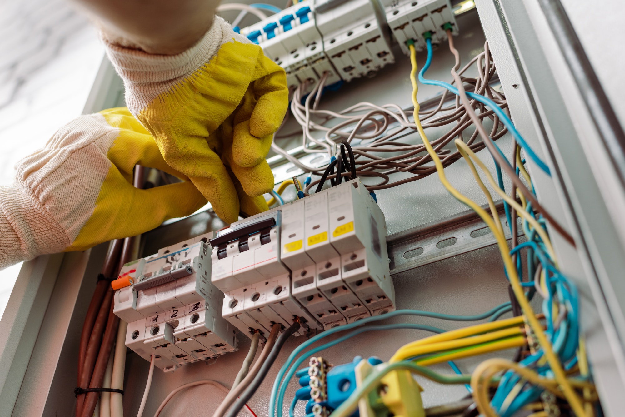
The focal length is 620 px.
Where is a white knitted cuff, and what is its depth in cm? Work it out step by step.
Location: (165, 67)
Endpoints: (124, 81), (239, 34)
Size in pixels = √((239 − 124)² + (81 − 34)²) = 124 px
Physical size ≈ 9.3 cm
Depth = focal length × physical size / size in pixels = 620 × 9.3 / 124 = 46.5 cm
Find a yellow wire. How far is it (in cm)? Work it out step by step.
Location: (466, 332)
Endpoints: (395, 353), (522, 318)
Size in pixels = √((522 − 395)² + (353 − 318)²) = 132 px
Physical size ≈ 7.7 cm
Depth = focal length × physical size / size in pixels = 620 × 7.7 / 132 = 36.2 cm
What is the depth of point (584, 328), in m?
0.319
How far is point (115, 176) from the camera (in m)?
0.559
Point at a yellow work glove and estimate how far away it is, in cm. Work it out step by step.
Location: (212, 114)
Endpoints: (174, 56), (266, 208)
Size in pixels = √((266 − 174)² + (208 − 56)²) = 178 px
Physical size ≈ 14.7 cm
Depth = focal length × physical size / size in pixels = 620 × 14.7 / 178 = 51.2 cm
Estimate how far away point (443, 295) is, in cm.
49.3
